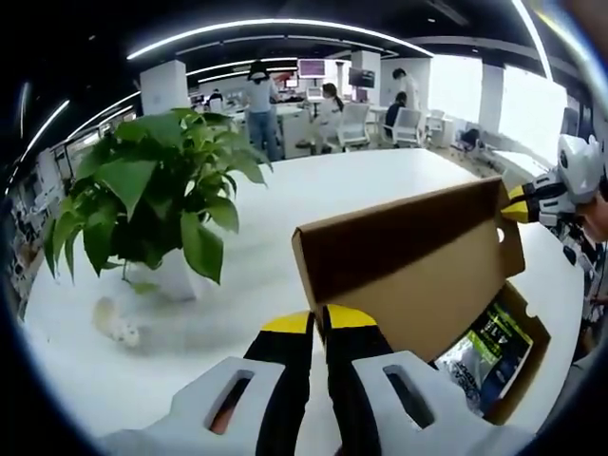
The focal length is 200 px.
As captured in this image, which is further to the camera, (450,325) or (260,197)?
(260,197)

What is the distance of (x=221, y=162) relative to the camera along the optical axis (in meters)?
0.262

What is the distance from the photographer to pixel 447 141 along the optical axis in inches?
148.54

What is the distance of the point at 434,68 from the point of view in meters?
3.524

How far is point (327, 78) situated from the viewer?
2.622 metres

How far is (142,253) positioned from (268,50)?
21.573ft

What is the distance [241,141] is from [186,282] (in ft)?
0.815

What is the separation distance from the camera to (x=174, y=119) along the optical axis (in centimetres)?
13.0

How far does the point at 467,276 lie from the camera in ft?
0.485

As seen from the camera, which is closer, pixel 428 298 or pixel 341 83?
pixel 428 298

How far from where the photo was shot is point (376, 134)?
3265 millimetres

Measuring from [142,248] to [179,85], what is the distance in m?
5.082

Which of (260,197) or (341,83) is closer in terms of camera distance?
(260,197)

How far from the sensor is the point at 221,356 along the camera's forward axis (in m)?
0.220

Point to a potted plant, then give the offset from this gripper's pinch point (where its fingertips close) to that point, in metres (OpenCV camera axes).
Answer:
(152, 190), offset (-0.164, -0.083, 0.035)

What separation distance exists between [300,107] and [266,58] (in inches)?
139.60

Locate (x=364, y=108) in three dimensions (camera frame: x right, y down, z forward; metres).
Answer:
(0.666, -1.452, 2.251)

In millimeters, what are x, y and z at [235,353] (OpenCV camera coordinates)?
(-110, 188, 227)
